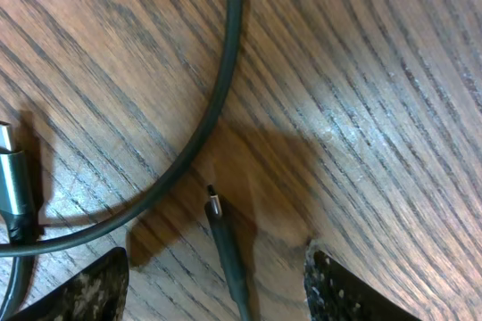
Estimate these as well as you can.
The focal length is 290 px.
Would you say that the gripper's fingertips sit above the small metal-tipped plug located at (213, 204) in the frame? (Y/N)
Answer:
N.
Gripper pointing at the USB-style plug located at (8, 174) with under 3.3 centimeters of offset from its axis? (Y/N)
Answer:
N.
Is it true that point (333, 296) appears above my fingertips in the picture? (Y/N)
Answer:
N.
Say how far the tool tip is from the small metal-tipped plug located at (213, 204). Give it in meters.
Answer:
0.021 meters.
